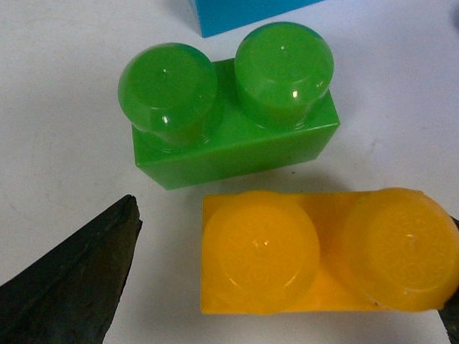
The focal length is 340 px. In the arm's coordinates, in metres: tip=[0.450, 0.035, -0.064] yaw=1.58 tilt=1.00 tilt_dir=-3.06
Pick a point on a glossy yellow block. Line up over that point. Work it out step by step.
Glossy yellow block: pixel (330, 252)
Where the gripper would land: (269, 217)
Gap right in the picture ≈ 0.014 m
Gap up in the picture ≈ -0.012 m
Picture right, in the arm's axes = (cos(yaw), sin(yaw)) = (cos(1.58), sin(1.58)) = (-0.009, 1.000)
Picture up, in the arm's axes = (-sin(yaw), cos(yaw)) = (-1.000, -0.009)
Move = gap right · picture right + gap up · picture up = 0.014 · (-0.009, 1.000) + (-0.012) · (-1.000, -0.009) = (0.012, 0.014) m
Target = tip + move = (0.450, 0.035) + (0.012, 0.014) = (0.462, 0.049) m
Distance to move = √(0.012² + 0.014²) = 0.018 m
Lined up already (within 0.02 m)? 0.018 < 0.02, so yes
